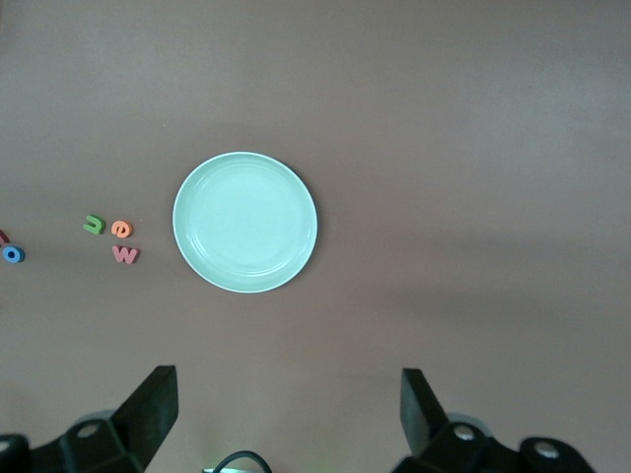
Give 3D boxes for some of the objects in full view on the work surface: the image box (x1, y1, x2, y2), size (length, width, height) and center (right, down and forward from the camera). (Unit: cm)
1. turquoise plate: [173, 152, 317, 293]; [19.7, 19.3, 2.1]; [-9.8, -1.6, 54.1] cm

